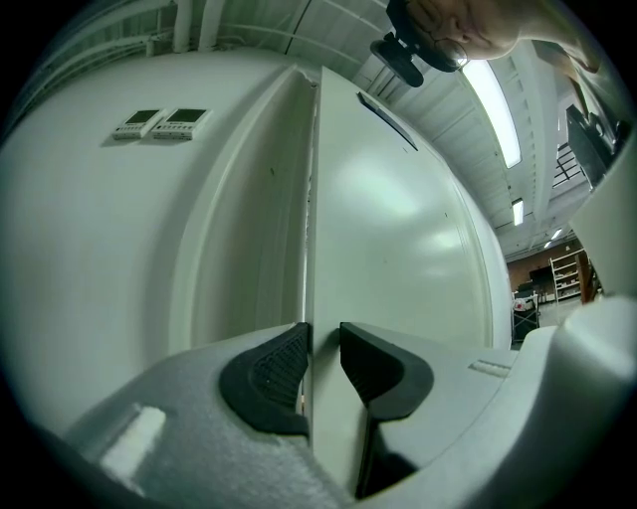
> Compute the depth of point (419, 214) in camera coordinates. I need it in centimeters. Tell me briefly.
23.4 centimetres, roughly.
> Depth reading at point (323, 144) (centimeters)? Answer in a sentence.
It's 15.6 centimetres away.
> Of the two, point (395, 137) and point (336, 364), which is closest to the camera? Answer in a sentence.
I'd say point (336, 364).
